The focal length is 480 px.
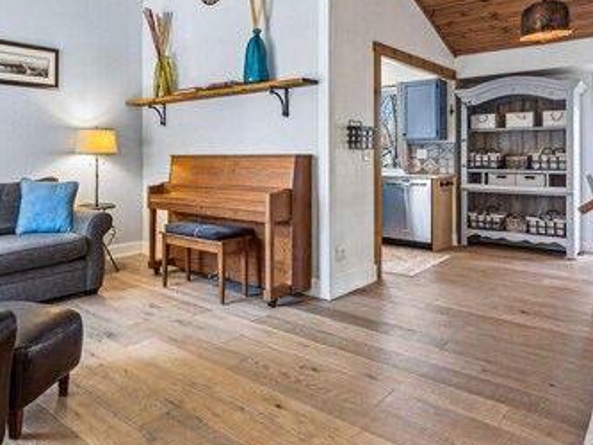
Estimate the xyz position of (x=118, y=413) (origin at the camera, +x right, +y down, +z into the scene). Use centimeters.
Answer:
(-77, 81, 201)

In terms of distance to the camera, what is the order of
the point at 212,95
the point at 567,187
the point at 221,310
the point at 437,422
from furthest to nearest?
1. the point at 567,187
2. the point at 212,95
3. the point at 221,310
4. the point at 437,422

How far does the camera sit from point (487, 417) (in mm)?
2304

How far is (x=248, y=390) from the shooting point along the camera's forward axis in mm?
2320

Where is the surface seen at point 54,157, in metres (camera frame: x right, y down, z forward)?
(-2.30, -0.61, 4.12)

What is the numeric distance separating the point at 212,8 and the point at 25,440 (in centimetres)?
367

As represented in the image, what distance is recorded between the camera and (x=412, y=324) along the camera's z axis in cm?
336

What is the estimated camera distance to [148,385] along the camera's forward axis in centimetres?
227

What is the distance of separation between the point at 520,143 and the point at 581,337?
362cm

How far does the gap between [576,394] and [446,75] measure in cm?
413

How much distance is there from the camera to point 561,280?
4768 mm

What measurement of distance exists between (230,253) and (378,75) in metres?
2.01

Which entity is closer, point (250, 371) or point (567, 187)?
point (250, 371)

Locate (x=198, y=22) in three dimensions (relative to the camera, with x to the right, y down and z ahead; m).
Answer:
(-0.93, -1.90, 4.24)

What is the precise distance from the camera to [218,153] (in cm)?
423

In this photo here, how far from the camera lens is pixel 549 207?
246 inches

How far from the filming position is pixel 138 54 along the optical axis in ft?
15.4

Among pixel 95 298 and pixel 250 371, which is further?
pixel 95 298

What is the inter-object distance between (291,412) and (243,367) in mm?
455

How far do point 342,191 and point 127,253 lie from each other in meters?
2.41

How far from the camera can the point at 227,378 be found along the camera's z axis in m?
2.42

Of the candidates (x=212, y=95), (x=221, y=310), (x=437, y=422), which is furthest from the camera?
(x=212, y=95)
